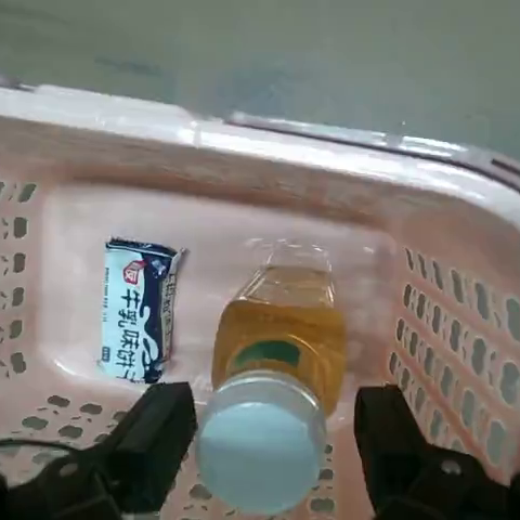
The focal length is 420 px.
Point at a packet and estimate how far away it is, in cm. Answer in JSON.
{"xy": [139, 309], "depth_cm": 25.8}
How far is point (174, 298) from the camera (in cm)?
28.0
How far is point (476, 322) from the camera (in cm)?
16.6
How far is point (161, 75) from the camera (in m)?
0.26
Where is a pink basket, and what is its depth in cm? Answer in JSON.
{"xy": [388, 152], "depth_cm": 10.3}
